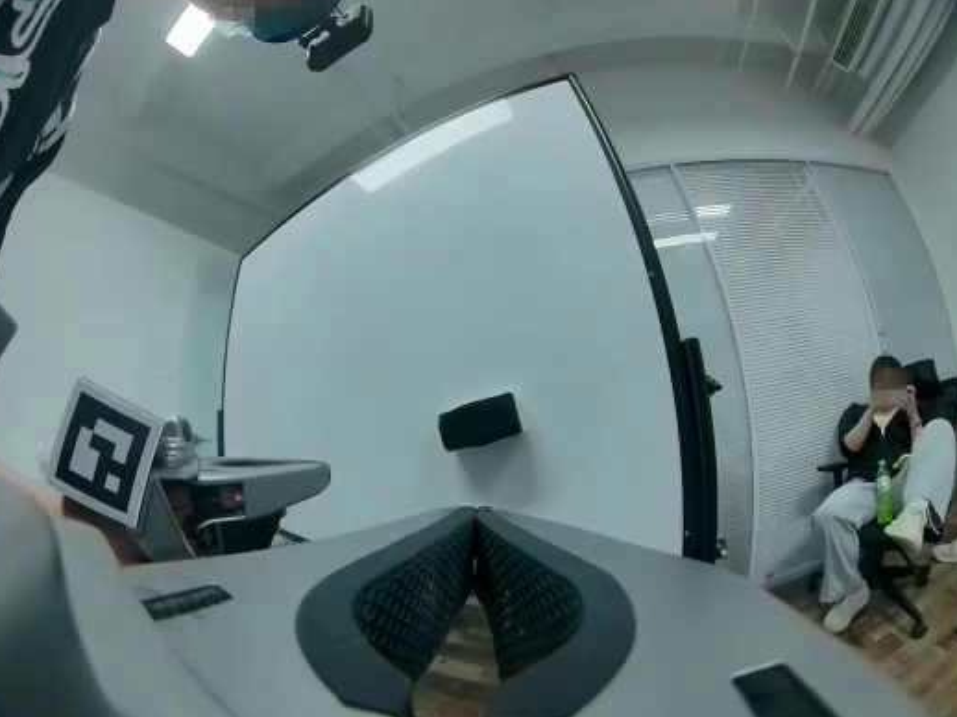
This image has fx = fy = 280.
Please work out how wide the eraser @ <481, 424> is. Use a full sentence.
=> The span of the eraser @ <481, 424> from edge to edge is 5.6 cm.
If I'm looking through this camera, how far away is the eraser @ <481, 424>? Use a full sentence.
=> Seen from the camera, the eraser @ <481, 424> lies at a depth of 33.2 cm.
